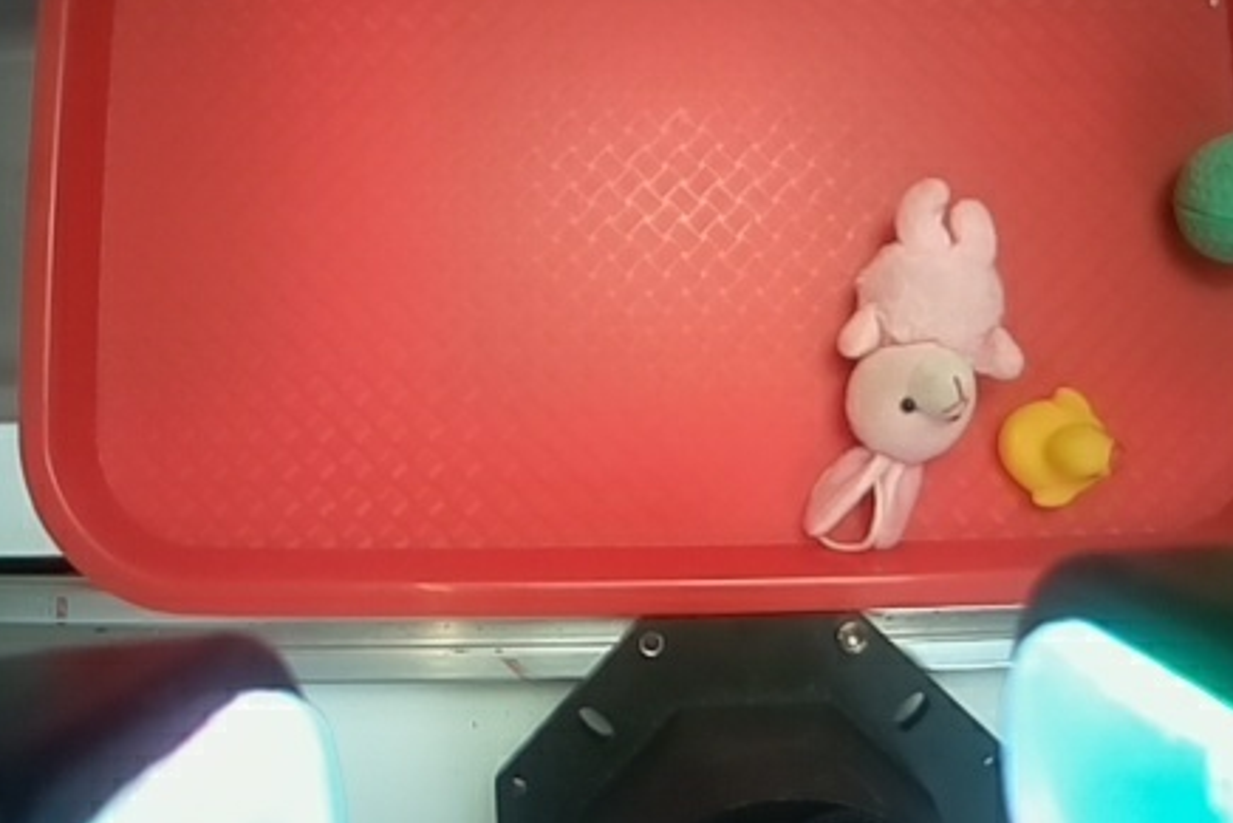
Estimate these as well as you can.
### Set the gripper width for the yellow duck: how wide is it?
3.3cm

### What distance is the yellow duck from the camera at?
29.4cm

